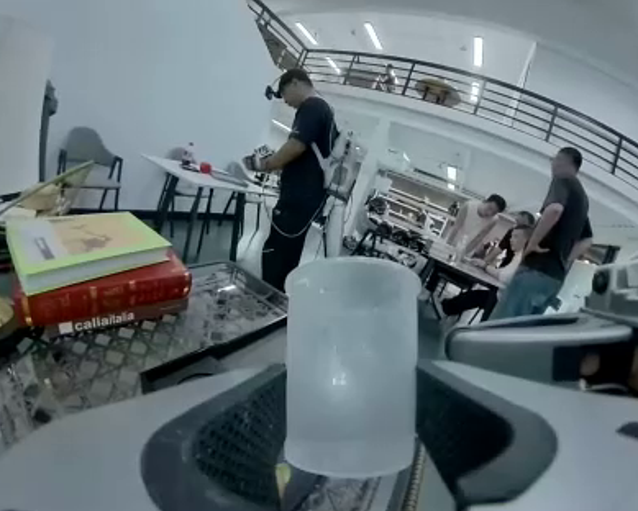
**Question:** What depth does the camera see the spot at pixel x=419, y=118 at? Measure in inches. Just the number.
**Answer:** 141.4

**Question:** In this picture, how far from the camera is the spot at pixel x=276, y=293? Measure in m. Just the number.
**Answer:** 0.630

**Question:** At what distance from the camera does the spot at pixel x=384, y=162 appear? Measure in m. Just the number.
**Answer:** 4.128

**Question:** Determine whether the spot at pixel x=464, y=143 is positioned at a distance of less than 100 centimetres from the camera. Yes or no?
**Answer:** No.

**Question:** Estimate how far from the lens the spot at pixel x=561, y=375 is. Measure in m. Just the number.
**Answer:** 0.081

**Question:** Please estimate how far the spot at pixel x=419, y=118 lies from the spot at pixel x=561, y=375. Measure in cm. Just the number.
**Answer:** 449.2

